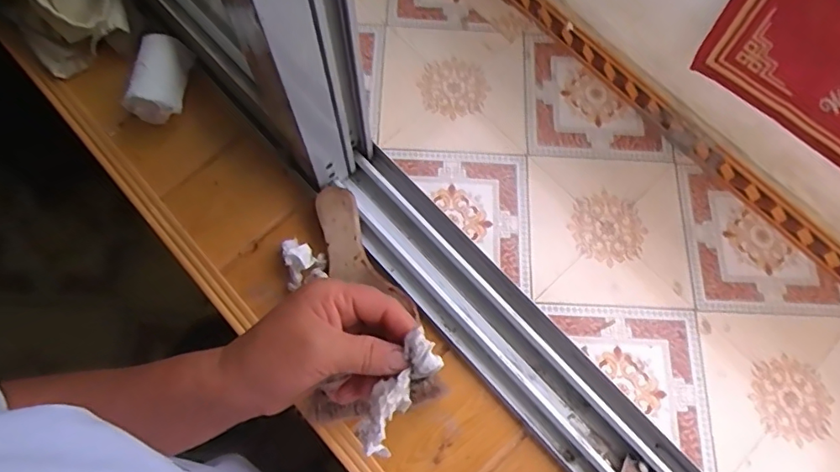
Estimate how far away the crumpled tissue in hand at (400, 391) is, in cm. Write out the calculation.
Edge pixels: (430, 341), (364, 451)
Actual size ≈ 7.5 cm
Size in pixels = √((430 − 364)² + (451 − 341)²) = 128 px
Focal length ≈ 550 px
Depth = focal length × actual size ÷ size in pixels = 550 × 7.5 ÷ 128 = 32.2 cm
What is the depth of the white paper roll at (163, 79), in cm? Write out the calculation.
Edge pixels: (173, 37), (147, 122)
Actual size ≈ 8.3 cm
Size in pixels = √((173 − 147)² + (122 − 37)²) = 89 px
Depth = focal length × actual size ÷ size in pixels = 550 × 8.3 ÷ 89 = 51.3 cm
